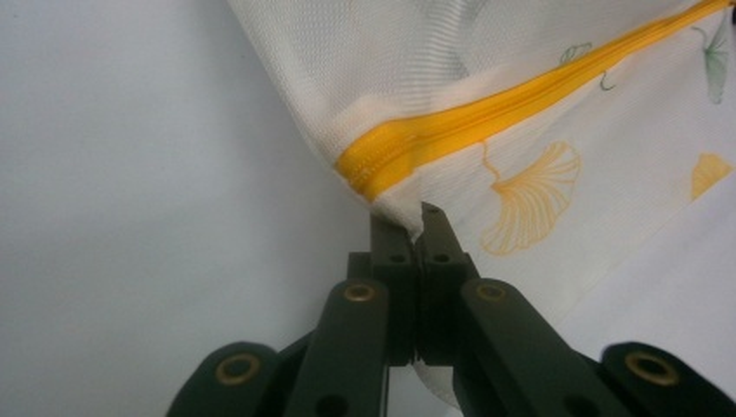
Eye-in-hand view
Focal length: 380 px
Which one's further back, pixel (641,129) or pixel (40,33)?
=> Pixel (641,129).
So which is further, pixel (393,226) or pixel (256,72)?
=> Pixel (256,72).
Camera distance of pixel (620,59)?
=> 7 inches.
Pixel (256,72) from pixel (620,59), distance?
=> 7 inches.
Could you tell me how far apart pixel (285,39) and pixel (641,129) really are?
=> 8 inches.
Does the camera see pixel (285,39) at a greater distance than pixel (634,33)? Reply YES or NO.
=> NO.
